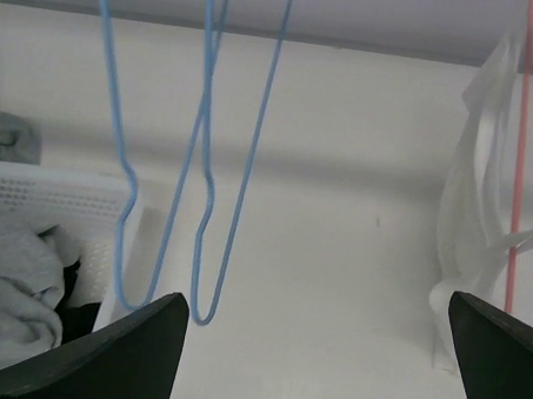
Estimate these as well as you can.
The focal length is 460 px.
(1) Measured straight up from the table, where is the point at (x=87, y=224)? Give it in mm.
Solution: 23 mm.
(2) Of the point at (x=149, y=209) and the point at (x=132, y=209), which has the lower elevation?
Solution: The point at (x=149, y=209).
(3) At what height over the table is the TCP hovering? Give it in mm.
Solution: 405 mm.
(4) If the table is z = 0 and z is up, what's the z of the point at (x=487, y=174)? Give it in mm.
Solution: 233 mm.
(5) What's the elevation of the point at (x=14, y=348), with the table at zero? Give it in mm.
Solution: 96 mm.
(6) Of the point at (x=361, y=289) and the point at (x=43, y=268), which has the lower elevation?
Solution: The point at (x=361, y=289).
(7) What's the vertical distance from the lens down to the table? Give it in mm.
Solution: 550 mm.
